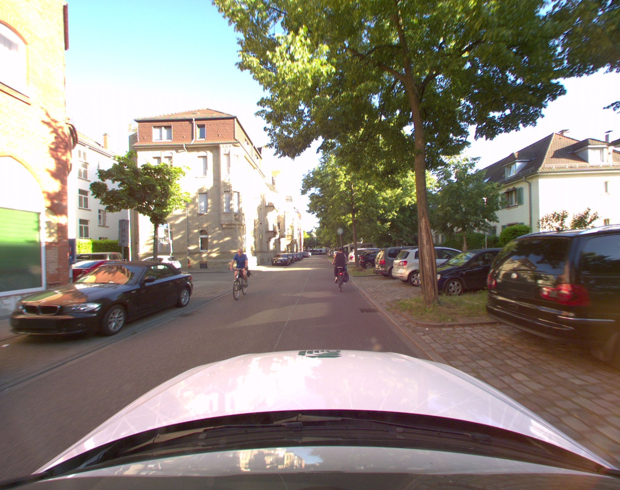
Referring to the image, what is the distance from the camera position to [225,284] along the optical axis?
43.3 ft

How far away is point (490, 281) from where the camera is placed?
4.39 m

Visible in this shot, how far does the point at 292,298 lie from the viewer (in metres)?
8.61

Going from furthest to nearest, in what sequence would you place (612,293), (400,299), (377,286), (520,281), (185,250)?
1. (185,250)
2. (377,286)
3. (400,299)
4. (520,281)
5. (612,293)

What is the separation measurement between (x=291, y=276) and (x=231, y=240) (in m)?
11.2

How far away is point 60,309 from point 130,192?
1030cm

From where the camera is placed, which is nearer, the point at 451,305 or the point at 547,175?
the point at 451,305

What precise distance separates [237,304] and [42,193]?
6.39 metres

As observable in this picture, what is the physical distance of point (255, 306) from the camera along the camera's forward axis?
760 centimetres

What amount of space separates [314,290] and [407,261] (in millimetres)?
3998

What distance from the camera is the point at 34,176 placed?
7.52 meters

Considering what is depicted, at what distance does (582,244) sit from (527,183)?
21818 mm

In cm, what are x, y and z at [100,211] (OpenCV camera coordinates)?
(-2680, -419, 3399)

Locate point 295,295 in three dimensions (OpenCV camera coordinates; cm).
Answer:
(-52, 177, 916)

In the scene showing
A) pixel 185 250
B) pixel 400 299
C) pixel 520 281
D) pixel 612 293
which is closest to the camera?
pixel 612 293

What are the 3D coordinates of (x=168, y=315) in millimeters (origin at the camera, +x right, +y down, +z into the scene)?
(-3715, 1836, 6865)

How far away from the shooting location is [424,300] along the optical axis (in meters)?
6.18

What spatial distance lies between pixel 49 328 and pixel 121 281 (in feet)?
5.17

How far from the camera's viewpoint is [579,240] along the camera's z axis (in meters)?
3.21

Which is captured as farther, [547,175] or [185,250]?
[185,250]

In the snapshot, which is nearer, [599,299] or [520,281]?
[599,299]

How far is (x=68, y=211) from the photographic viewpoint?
847 centimetres

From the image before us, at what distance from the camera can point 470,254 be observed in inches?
347
